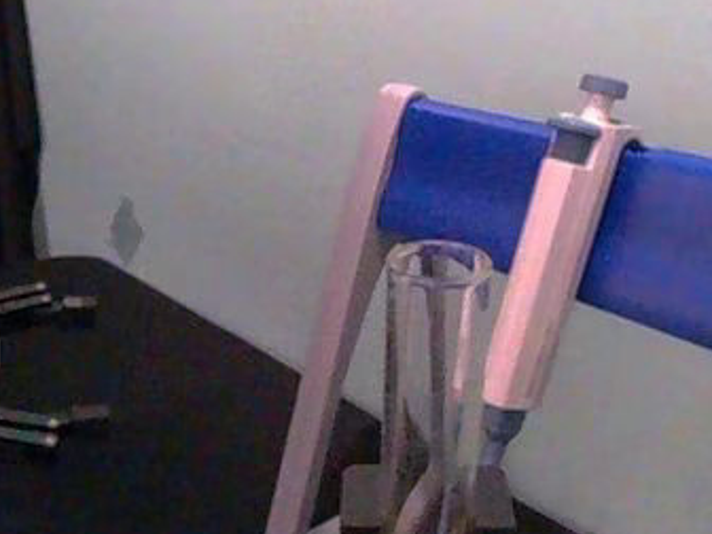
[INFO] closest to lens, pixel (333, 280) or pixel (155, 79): pixel (333, 280)
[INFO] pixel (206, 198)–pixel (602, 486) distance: 43.6 cm
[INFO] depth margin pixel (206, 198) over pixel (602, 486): 26.5 cm
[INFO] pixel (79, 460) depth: 57.3 cm
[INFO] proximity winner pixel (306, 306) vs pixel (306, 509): pixel (306, 509)
